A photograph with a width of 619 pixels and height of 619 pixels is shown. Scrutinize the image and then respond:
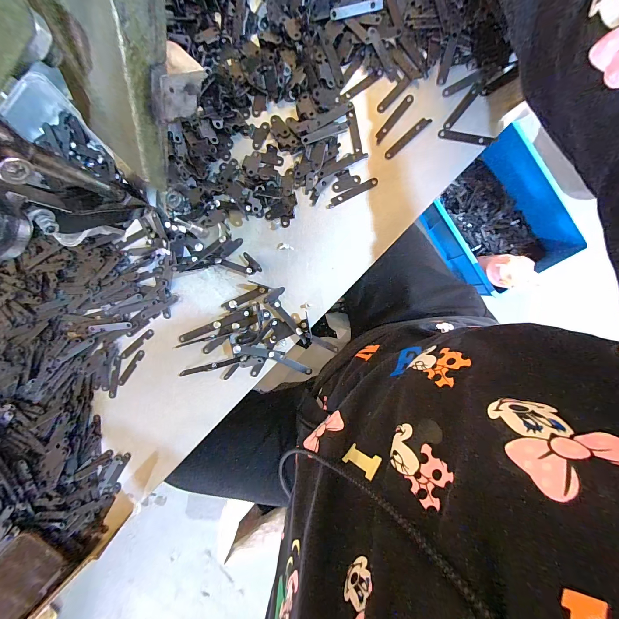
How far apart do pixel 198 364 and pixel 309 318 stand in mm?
138

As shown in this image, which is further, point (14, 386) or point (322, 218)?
point (14, 386)

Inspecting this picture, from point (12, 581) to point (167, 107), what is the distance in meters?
0.555

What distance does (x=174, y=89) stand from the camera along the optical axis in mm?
119

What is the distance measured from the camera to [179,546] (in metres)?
1.281

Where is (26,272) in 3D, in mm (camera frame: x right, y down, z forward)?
(-335, -43, 343)

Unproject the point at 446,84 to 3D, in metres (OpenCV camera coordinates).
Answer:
(0.134, -0.220, 0.284)

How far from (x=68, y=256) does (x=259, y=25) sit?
32.8 centimetres

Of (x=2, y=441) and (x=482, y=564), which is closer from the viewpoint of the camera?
(x=482, y=564)

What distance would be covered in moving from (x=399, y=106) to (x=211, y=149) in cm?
19.7

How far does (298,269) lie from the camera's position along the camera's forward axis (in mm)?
310

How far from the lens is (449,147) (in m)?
0.282

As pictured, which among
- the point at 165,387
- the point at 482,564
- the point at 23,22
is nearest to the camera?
the point at 23,22

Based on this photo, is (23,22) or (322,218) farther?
(322,218)

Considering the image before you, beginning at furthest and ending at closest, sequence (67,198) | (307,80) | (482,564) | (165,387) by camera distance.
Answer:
(165,387) → (307,80) → (67,198) → (482,564)

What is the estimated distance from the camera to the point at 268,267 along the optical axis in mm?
313

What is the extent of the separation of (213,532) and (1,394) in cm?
128.0

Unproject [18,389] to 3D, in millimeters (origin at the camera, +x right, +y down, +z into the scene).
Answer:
(-345, 95, 344)

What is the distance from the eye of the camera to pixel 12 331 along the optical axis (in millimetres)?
343

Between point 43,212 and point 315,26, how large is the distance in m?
0.300

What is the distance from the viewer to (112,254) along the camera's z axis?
1.098 feet

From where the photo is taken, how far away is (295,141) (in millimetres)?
298

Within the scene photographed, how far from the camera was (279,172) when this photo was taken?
0.305 meters
